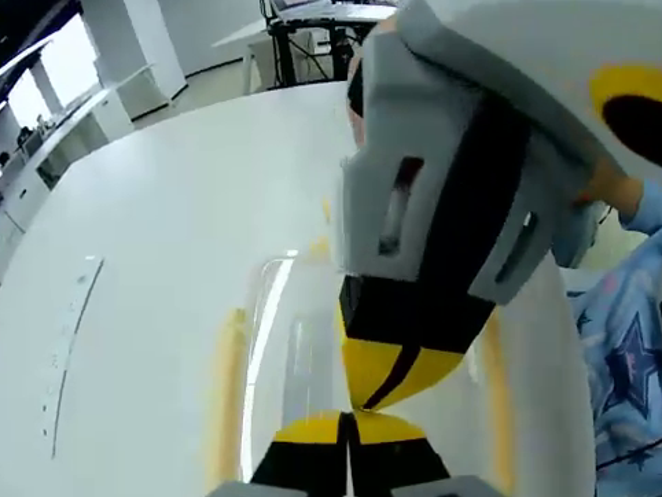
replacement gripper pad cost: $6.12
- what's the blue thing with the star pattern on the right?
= someone's clothing
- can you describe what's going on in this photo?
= a white table in a bright office-like room has a clear plastic container with yellowish sides on it, and a thin flat strip lies off to the left. a bulky grey and black device with a yellow tip reaches in over the container, near the black and yellow gripper tips at the bottom. someone in blue is partly visible on the right.
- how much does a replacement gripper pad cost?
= a replacement gripper pad costs $6.12.
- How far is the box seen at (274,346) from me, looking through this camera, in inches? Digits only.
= 8.7
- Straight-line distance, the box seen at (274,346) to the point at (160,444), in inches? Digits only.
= 5.6
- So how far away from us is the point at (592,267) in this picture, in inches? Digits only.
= 15.9
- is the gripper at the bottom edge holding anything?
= nothing that i can see
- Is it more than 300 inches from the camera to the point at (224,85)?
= no
